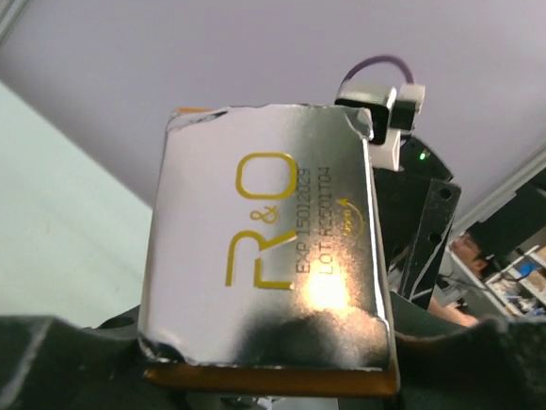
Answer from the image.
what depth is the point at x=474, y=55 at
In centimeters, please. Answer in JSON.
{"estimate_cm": 76.7}
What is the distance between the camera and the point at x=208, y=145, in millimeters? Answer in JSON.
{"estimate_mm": 74}
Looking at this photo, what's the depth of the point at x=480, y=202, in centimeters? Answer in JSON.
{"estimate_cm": 86.8}
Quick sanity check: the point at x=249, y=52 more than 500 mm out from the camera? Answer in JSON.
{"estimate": true}
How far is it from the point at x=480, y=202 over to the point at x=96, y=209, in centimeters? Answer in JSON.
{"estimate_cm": 84.7}
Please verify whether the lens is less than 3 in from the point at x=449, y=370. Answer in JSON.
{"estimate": true}
